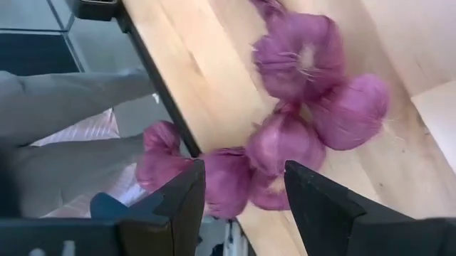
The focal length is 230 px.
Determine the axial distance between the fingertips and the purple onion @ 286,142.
0.8 inches
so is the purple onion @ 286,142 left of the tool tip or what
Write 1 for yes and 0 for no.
0
